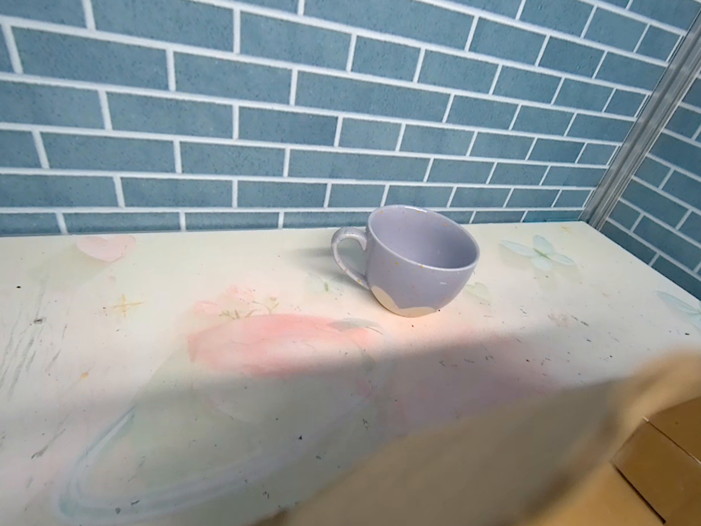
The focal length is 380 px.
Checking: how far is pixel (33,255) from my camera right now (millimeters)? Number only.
372
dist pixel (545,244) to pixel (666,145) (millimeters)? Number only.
312
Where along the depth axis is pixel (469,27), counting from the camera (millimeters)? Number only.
494
